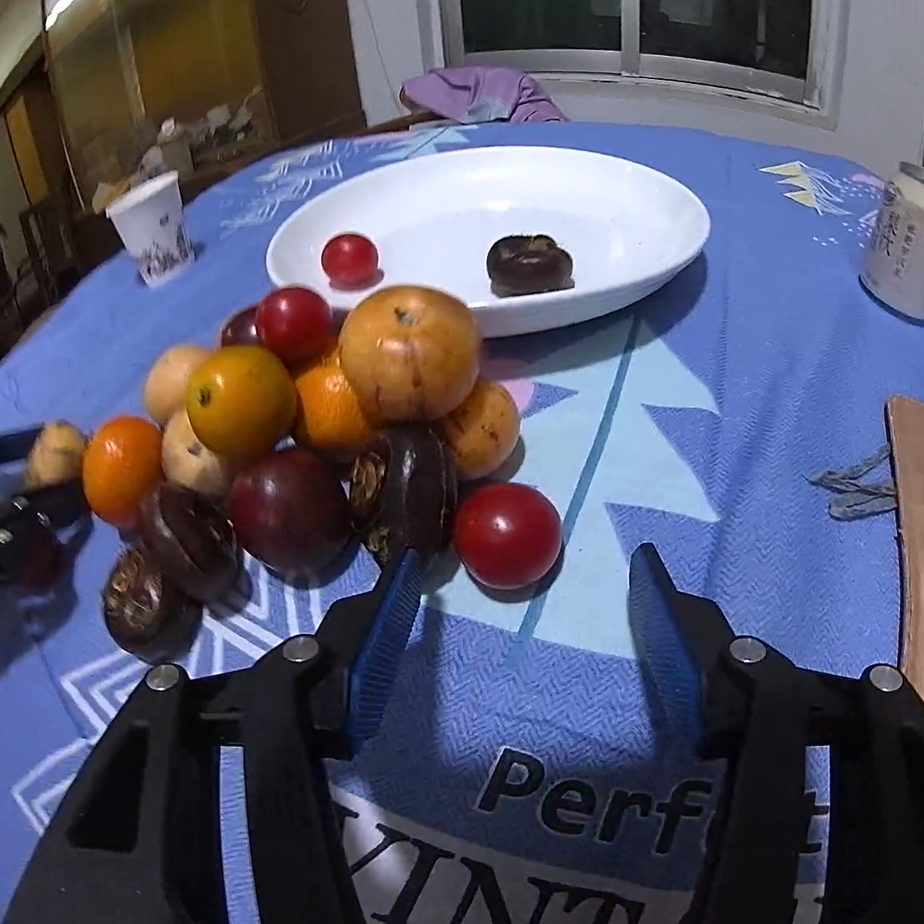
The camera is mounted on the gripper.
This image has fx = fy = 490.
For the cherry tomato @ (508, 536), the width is 3.0 cm.
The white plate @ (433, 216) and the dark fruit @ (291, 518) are 26.4 cm apart.
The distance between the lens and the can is 19.9 cm.
